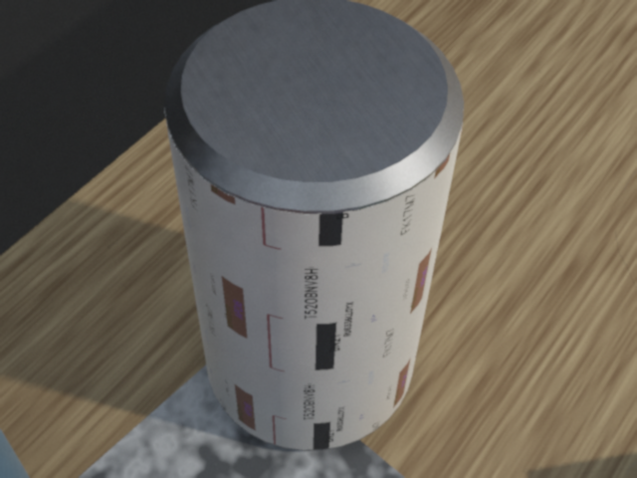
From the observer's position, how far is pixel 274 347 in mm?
226

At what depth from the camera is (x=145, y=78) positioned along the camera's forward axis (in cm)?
74.8

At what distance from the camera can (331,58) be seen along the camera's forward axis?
0.202 m

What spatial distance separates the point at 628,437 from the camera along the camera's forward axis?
0.281m

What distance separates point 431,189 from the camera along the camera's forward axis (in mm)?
193

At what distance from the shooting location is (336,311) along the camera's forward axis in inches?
8.32

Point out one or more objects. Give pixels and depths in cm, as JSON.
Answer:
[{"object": "can", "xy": [312, 210], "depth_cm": 18.1}]

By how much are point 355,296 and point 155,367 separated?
108 millimetres

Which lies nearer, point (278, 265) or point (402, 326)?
point (278, 265)

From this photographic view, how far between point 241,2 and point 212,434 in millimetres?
596

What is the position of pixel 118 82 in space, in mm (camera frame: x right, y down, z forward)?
(-158, -124, 722)

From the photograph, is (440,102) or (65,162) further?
(65,162)

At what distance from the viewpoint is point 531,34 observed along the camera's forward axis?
395 mm

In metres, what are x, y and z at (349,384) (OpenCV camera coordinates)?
(0.008, 0.039, 0.242)

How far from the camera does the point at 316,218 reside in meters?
0.183

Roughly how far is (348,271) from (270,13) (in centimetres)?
6.3

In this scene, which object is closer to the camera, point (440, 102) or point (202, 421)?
point (440, 102)
